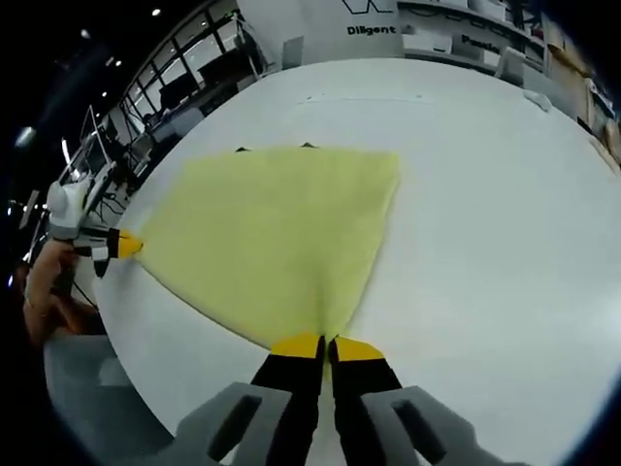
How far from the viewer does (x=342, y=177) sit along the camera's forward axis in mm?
186

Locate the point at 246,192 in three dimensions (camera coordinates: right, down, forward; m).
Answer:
(-0.082, -0.055, 0.209)

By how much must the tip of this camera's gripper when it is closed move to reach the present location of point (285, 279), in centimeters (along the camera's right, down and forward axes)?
(-3.7, -2.9, 1.9)

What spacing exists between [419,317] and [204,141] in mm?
543

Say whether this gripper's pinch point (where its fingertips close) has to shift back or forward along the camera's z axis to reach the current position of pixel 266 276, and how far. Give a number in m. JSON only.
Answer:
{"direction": "forward", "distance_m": 0.024}

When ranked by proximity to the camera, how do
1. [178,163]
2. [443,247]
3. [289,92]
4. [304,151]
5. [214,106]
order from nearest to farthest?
[443,247] < [304,151] < [178,163] < [289,92] < [214,106]

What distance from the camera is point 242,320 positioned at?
0.14 meters

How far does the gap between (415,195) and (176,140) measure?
2.57m

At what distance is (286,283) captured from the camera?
144 mm

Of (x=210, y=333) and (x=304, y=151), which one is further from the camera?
(x=304, y=151)

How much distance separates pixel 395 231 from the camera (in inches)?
6.09

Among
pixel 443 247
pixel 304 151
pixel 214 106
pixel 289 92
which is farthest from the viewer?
pixel 214 106

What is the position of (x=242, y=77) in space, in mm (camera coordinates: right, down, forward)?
(-911, -1905, 1643)

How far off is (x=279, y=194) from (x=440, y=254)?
15.3 centimetres

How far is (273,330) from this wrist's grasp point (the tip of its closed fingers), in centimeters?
4.5

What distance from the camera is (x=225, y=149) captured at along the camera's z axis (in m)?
0.32

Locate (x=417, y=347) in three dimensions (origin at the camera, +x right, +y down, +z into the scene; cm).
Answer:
(6.1, 6.6, 10.8)

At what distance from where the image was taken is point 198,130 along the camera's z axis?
1.622 ft

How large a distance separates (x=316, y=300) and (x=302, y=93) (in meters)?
0.49

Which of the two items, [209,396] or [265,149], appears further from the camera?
[265,149]

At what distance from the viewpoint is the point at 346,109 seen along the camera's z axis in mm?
294

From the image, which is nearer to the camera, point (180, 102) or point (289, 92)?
point (289, 92)

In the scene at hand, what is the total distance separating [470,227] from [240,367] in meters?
0.21

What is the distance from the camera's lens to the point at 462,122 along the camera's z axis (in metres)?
0.22

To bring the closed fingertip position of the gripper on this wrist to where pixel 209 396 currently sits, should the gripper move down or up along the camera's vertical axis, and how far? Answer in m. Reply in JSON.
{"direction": "down", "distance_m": 0.071}

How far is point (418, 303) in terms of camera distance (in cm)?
12.3

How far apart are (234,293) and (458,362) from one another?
173 millimetres
